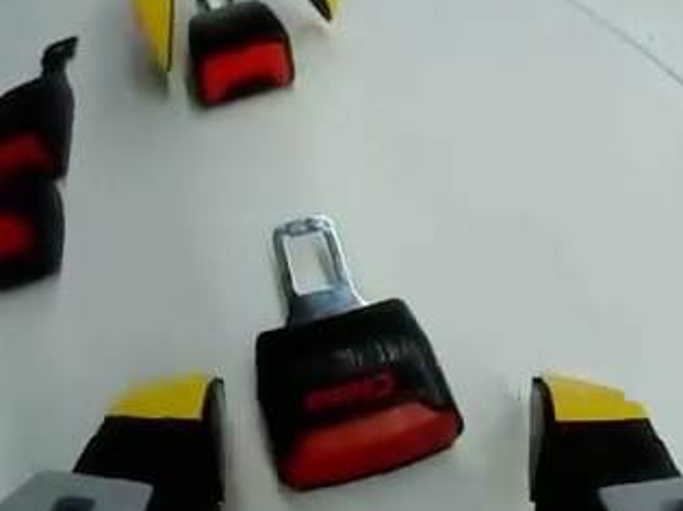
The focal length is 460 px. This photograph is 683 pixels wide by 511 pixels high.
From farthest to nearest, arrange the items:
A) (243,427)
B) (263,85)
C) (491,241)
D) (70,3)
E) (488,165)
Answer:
1. (70,3)
2. (263,85)
3. (488,165)
4. (491,241)
5. (243,427)

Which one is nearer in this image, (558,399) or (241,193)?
(558,399)

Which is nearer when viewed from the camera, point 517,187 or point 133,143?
point 517,187

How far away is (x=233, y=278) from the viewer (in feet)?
0.530

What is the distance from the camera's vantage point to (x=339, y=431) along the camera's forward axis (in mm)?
103

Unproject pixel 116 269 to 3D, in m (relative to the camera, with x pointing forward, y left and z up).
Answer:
(0.165, 0.088, -0.008)

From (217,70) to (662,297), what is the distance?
0.218 m

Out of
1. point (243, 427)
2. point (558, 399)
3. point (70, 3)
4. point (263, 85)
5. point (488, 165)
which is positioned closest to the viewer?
point (558, 399)

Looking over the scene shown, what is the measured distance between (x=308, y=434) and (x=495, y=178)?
129mm

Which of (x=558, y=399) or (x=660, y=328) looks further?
(x=660, y=328)

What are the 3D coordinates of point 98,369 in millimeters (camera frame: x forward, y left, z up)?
(142, 85, -43)

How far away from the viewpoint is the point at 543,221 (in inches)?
6.61

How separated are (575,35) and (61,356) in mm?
331

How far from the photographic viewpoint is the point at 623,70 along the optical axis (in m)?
0.225

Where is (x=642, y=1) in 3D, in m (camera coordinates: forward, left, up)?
(0.286, -0.262, 0.210)

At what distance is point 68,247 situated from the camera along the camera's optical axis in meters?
0.172

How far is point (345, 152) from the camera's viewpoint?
194 mm

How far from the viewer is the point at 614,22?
0.260 metres

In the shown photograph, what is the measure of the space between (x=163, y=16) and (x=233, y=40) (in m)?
0.043

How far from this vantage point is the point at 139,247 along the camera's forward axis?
17.0 centimetres

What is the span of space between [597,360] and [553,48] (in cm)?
19.7

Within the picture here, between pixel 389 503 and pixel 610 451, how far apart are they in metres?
0.067

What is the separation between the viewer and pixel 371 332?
0.377ft
